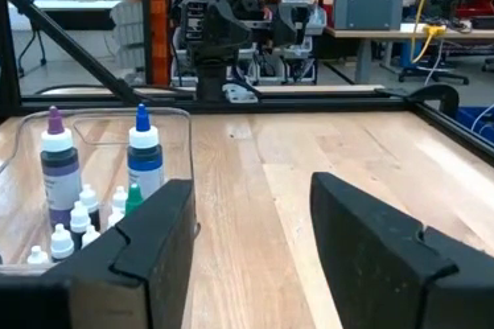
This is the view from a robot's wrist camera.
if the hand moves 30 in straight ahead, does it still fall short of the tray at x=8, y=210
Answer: Nope.
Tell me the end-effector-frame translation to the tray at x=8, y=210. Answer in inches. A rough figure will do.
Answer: Left: 9 in; down: 8 in; forward: 12 in.
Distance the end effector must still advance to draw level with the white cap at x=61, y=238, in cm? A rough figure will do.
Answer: Approx. 20 cm.
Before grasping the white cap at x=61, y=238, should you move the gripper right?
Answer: Nope.
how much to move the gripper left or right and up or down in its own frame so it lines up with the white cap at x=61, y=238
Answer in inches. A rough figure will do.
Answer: Left: 5 in; down: 6 in.
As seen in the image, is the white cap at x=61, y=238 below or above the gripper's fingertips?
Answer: Below.
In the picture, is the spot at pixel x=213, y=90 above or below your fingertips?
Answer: Above.
